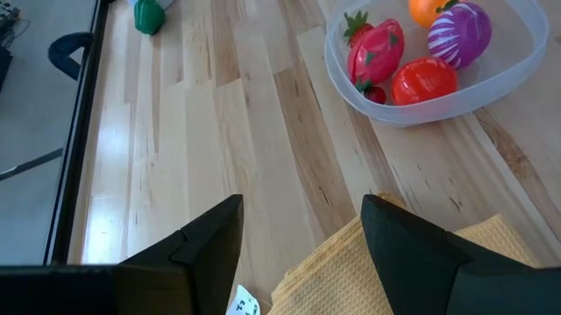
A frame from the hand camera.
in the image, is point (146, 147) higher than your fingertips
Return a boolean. true
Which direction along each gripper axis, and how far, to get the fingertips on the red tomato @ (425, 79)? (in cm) right by 11.6 cm / up by 3.8 cm / forward by 16.4 cm
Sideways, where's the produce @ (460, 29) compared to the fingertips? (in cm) right by 14.4 cm
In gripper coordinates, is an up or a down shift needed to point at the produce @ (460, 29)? up
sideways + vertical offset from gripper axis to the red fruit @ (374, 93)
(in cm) right by 8.4 cm / up by 2.1 cm
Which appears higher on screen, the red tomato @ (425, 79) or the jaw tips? the red tomato @ (425, 79)
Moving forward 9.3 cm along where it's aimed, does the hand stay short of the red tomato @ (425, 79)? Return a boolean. true
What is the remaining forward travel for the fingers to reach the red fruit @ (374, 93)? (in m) ~0.204 m
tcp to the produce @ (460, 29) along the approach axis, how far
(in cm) ~17.3 cm
